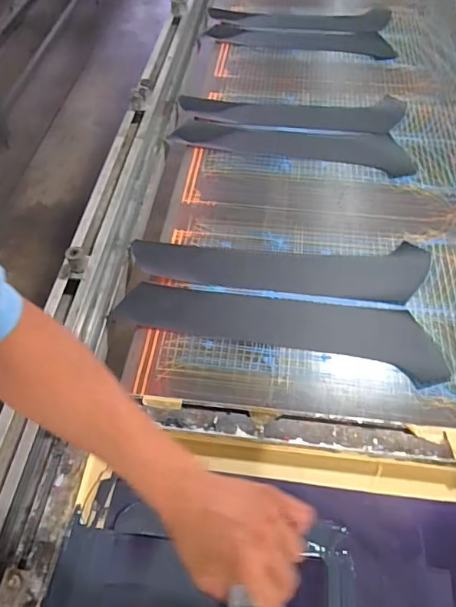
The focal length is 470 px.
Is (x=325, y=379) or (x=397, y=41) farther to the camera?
(x=397, y=41)

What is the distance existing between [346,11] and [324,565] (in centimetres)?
131.3

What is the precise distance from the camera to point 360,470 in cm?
53.2

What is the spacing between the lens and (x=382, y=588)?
1.549 feet

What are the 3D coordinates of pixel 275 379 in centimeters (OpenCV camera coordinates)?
(6.0, 9.7, 60.2)

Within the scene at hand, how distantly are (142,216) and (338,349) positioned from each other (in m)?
0.386

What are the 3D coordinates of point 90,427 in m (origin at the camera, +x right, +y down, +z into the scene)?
(-0.110, 0.099, 0.379)

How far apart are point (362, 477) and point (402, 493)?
0.044 metres

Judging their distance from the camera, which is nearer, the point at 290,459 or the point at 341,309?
the point at 290,459

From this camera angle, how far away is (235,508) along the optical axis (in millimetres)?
375

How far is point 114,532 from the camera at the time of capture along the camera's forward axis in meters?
0.501

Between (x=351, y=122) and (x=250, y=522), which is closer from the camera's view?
(x=250, y=522)

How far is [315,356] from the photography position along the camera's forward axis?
0.623 m

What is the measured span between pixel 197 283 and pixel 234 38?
28.86 inches

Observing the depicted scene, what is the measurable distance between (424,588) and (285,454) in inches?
7.31

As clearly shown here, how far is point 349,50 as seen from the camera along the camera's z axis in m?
1.130

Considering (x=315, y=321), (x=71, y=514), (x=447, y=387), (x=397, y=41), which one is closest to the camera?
(x=71, y=514)

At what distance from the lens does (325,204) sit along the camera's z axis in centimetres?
79.9

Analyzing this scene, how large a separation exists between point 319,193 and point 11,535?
0.660 m

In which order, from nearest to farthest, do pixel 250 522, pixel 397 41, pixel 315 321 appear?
pixel 250 522 < pixel 315 321 < pixel 397 41

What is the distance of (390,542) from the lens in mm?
494

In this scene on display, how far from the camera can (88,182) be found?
2062mm

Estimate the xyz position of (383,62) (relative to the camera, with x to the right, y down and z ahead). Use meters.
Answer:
(0.346, -0.537, 1.056)
